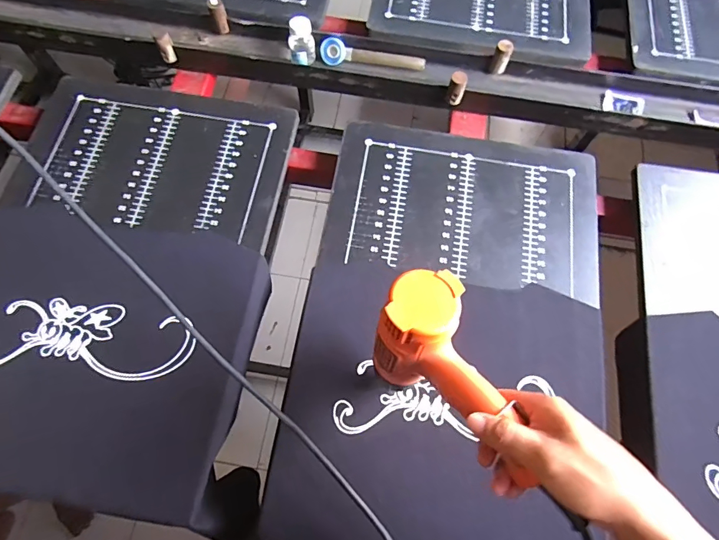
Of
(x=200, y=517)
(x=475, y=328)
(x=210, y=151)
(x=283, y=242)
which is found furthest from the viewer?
(x=283, y=242)

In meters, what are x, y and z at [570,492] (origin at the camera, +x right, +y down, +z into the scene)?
(0.140, 0.147, 0.285)

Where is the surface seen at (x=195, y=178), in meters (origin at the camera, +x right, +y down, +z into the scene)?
(-0.249, -0.138, 0.656)

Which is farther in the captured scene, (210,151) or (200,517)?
(210,151)

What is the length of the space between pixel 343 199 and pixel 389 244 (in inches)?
3.96

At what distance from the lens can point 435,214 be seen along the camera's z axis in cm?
64.3

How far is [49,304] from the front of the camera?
0.58 meters

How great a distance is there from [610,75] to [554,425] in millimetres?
679

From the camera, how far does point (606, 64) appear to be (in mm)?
798

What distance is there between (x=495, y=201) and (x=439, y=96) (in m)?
0.20

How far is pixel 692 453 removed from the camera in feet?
1.78

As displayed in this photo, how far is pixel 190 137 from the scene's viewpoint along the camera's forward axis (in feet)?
2.25

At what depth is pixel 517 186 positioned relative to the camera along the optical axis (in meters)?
0.66

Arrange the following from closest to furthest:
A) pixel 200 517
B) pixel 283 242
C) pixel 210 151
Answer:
1. pixel 200 517
2. pixel 210 151
3. pixel 283 242

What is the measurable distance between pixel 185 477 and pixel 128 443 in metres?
0.09

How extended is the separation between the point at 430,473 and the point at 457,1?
0.81 meters

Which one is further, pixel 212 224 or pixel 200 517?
pixel 212 224

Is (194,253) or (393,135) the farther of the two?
(393,135)

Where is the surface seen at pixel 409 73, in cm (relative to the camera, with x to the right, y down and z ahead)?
(8.6, -33.4, 73.6)

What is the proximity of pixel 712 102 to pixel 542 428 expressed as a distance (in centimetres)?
72.9

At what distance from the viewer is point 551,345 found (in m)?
0.58

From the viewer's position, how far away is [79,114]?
2.287 ft

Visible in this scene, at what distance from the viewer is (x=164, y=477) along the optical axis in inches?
20.32
